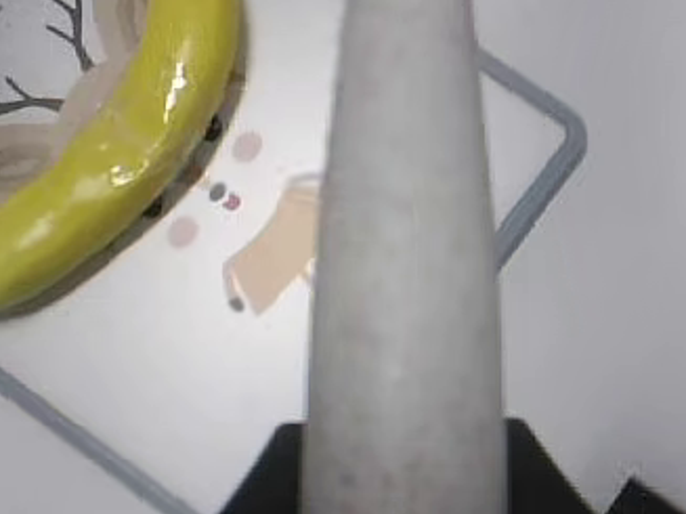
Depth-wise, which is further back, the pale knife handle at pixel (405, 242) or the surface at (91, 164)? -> The surface at (91, 164), by depth.
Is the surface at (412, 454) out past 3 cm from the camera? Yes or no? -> Yes
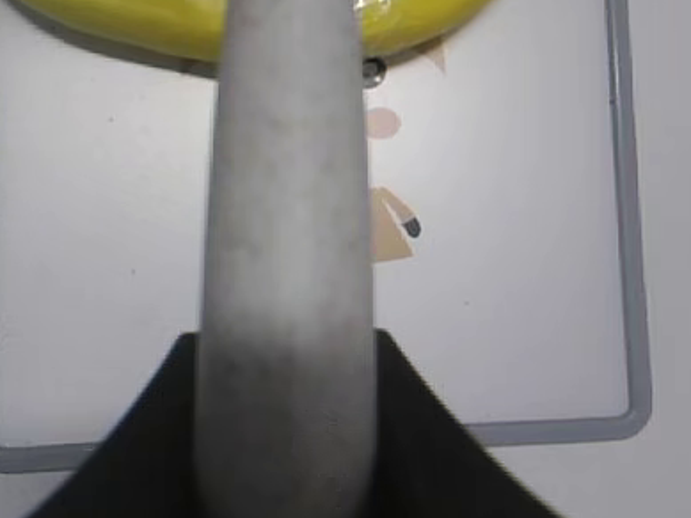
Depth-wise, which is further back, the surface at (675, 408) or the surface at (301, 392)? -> The surface at (675, 408), by depth.
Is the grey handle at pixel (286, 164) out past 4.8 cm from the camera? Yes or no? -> Yes
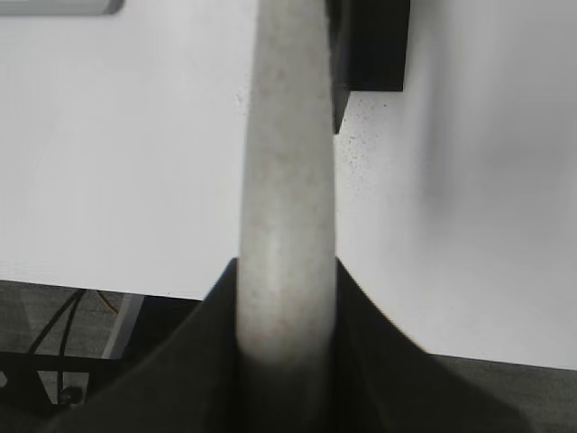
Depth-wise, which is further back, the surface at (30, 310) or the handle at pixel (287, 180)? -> The surface at (30, 310), by depth.
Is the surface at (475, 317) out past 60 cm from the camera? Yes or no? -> No
